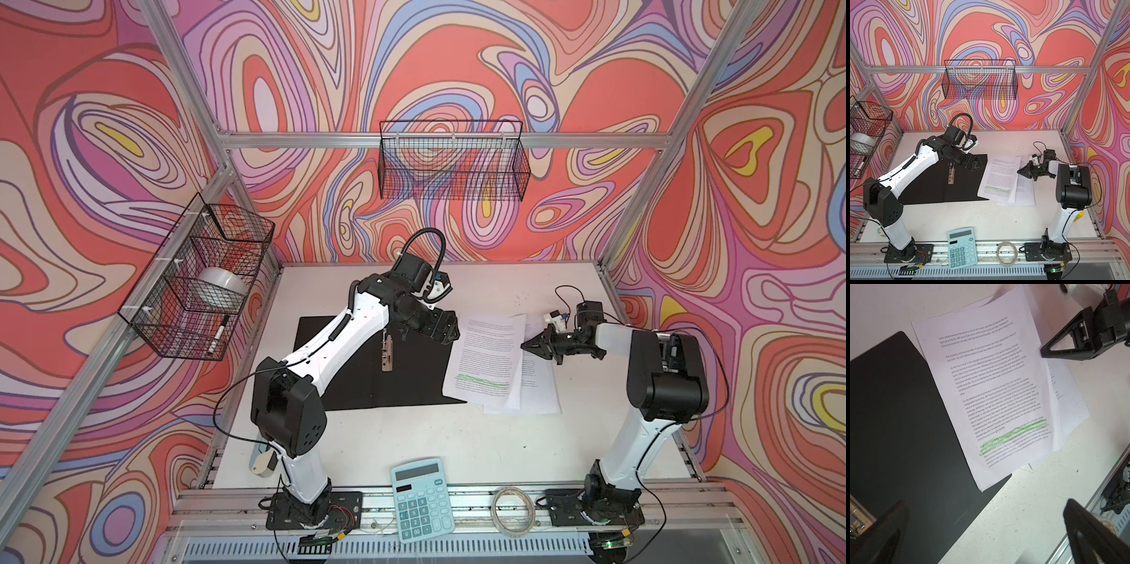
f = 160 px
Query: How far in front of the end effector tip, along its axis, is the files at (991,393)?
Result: 0.228 meters
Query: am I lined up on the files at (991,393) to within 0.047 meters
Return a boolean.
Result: True
